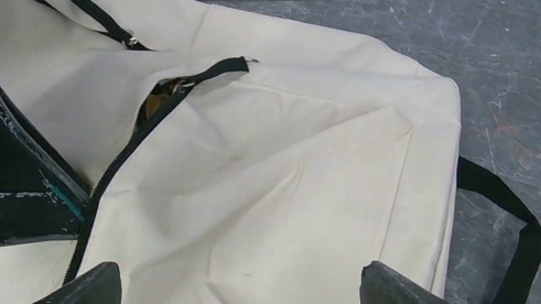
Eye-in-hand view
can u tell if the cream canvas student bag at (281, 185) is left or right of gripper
right
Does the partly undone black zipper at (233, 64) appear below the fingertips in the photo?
no
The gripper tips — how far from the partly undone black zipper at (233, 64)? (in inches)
8.2 in
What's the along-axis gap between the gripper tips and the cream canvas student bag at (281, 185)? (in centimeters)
10.2 cm
